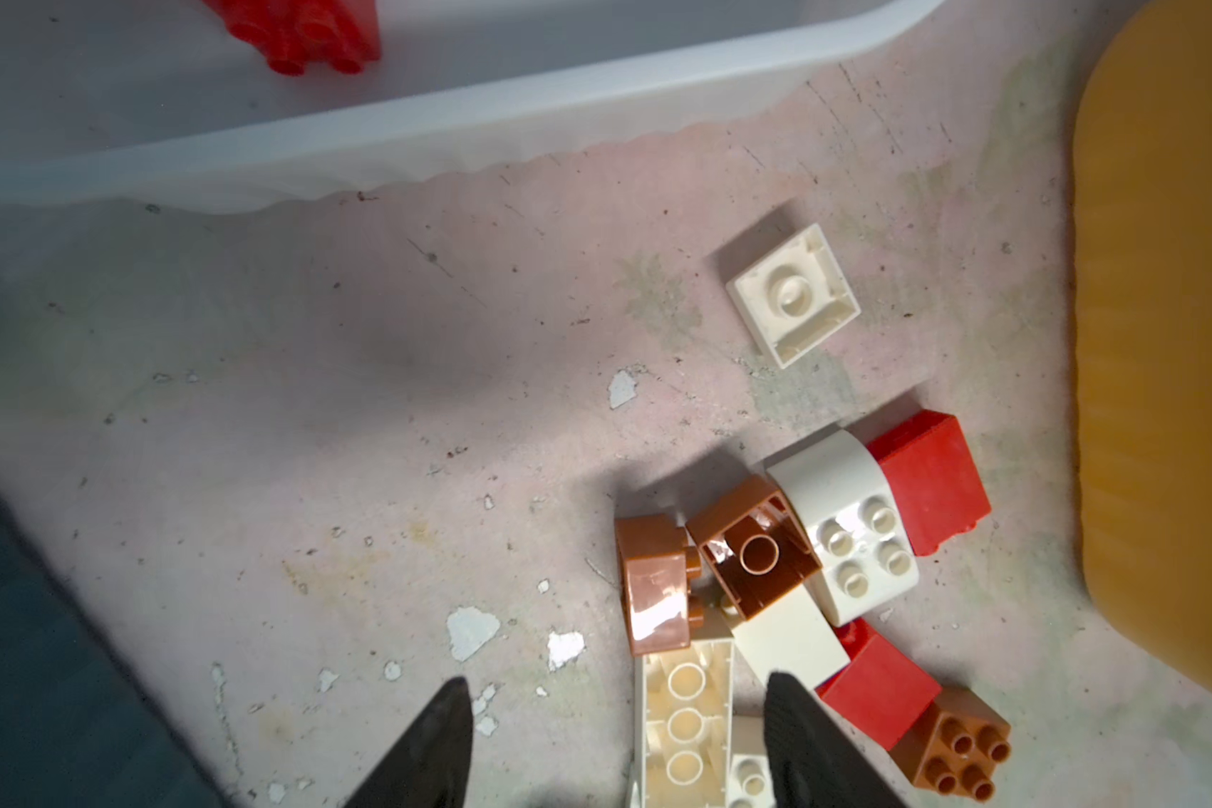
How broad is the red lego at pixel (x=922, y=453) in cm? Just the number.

3.1

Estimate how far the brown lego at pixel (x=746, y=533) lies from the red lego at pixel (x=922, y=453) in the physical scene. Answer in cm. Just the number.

6.8

